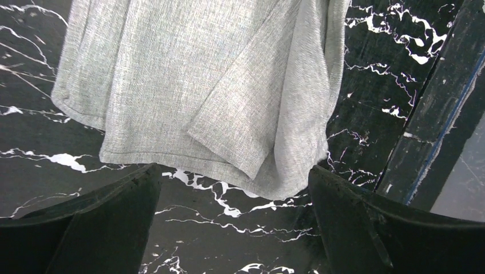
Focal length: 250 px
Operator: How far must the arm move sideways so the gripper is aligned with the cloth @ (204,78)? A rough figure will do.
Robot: 27mm left
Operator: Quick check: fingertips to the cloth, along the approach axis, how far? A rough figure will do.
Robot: 98mm
